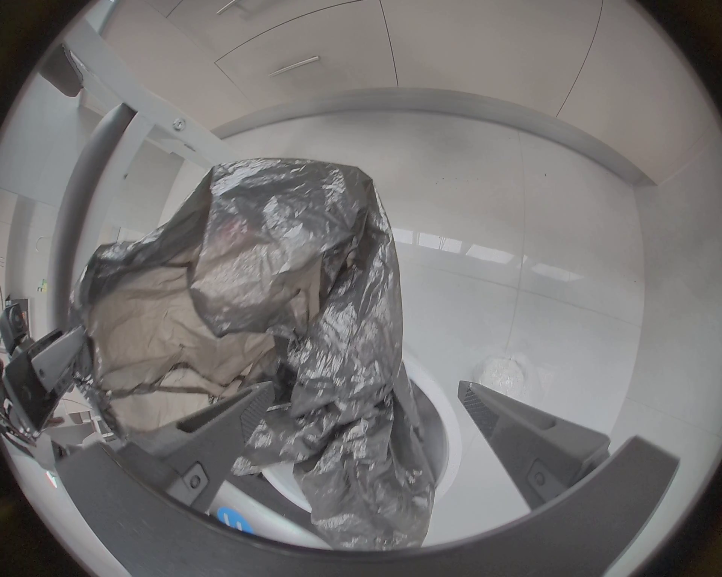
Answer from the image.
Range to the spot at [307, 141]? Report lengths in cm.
Maybe 50.7 centimeters.
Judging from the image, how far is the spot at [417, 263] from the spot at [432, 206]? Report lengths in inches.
I get 5.4 inches.
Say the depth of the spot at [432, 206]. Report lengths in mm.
Looks like 394 millimeters.
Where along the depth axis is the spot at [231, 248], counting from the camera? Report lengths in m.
Depth: 0.086 meters.
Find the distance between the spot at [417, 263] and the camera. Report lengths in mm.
Approximately 392 millimeters.
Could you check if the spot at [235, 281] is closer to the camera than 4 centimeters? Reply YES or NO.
NO
